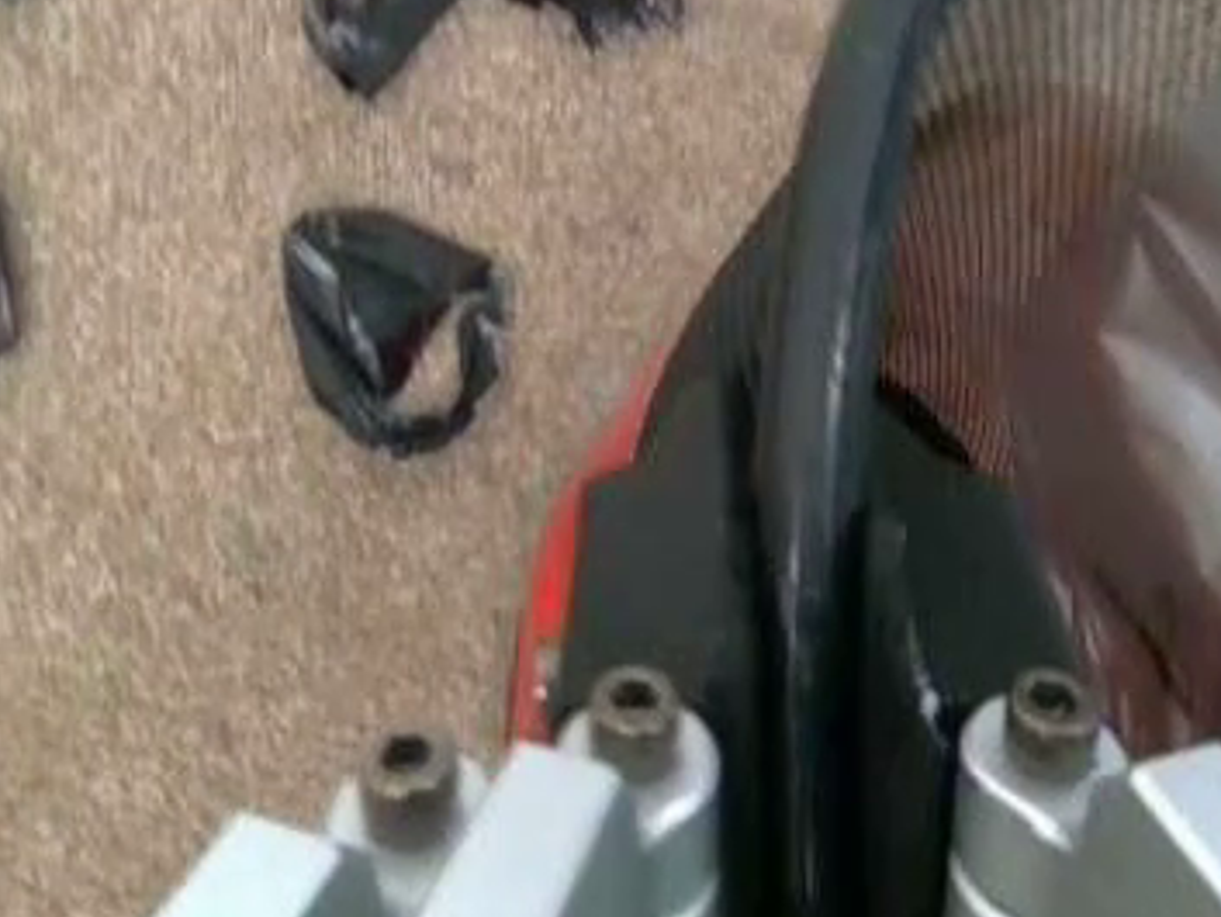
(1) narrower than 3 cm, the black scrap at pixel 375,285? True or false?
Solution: false
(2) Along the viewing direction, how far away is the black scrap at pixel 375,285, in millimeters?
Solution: 347 mm
